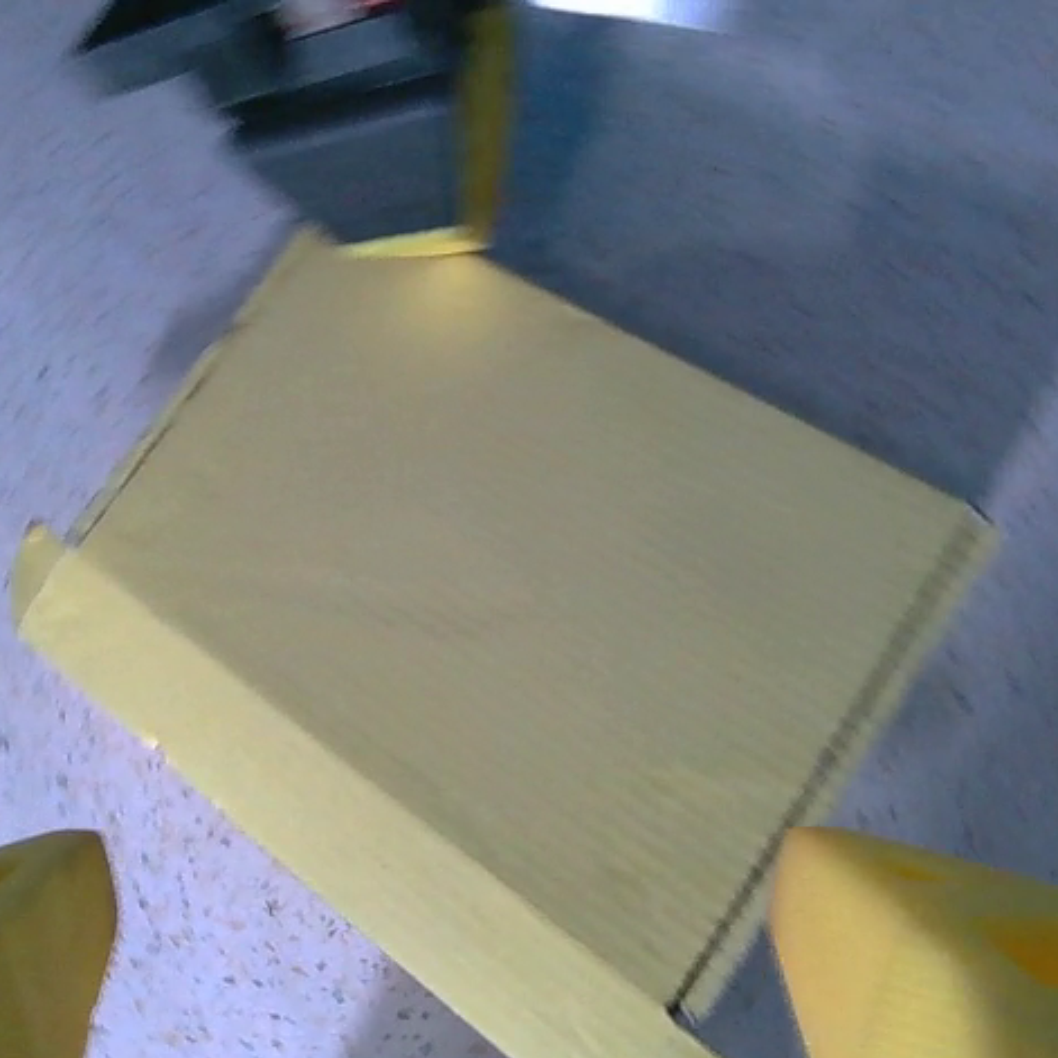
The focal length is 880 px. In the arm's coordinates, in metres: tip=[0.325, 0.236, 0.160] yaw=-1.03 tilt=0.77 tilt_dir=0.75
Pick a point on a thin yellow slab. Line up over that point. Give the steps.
Thin yellow slab: pixel (511, 618)
Where the gripper would land: (540, 838)
Error right in the picture ≈ -0.005 m
Error up in the picture ≈ 0.052 m
Picture right, in the arm's axes = (cos(yaw), sin(yaw)) = (cos(-1.03), sin(-1.03)) = (0.515, -0.857)
Picture up, in the arm's axes = (-sin(yaw), cos(yaw)) = (0.857, 0.515)
Move = error right × picture right + error up × picture up = -0.005 × (0.515, -0.857) + 0.052 × (0.857, 0.515) = (0.042, 0.031) m
Target = tip + move = (0.325, 0.236) + (0.042, 0.031) = (0.367, 0.267) m
Distance to move = √(0.042² + 0.031²) = 0.052 m
Lined up before the move (within 0.02 m)? 0.052 ≥ 0.02, so no
